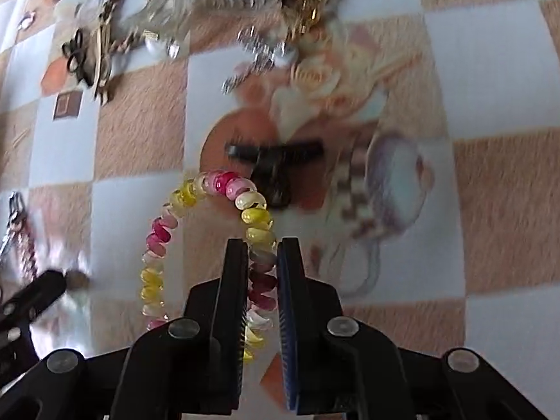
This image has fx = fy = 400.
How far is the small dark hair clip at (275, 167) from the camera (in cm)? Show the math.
Real size: about 2.9 cm
Edges: (274, 143), (277, 209)
Apparent size = sqrt((277 - 274)^2 + (209 - 143)^2) = 66 px
Distance = focal length * real size / apparent size = 400 * 2.9 / 66 = 17.6 cm
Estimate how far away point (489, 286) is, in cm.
13.5
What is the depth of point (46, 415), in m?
0.050
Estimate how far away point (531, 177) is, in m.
0.138
